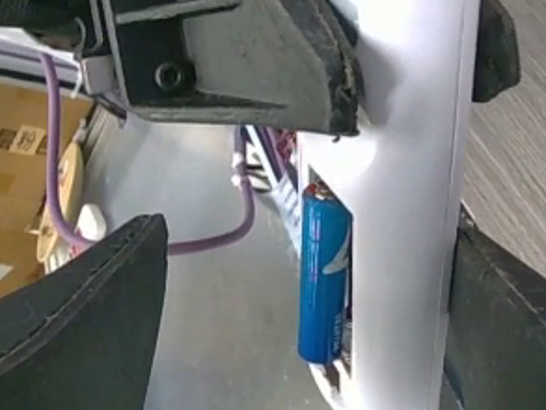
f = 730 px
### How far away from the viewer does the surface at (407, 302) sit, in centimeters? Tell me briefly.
The surface at (407, 302) lies at roughly 14.1 centimeters from the camera.

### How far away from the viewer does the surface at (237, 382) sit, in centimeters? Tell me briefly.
The surface at (237, 382) lies at roughly 54.2 centimeters from the camera.

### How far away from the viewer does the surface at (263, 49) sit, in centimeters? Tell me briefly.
The surface at (263, 49) lies at roughly 12.9 centimeters from the camera.

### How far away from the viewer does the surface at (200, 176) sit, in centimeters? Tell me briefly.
The surface at (200, 176) lies at roughly 63.6 centimeters from the camera.

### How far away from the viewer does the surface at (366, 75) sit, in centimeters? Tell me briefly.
The surface at (366, 75) lies at roughly 11.9 centimeters from the camera.

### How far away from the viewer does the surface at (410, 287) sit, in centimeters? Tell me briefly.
The surface at (410, 287) lies at roughly 13.9 centimeters from the camera.

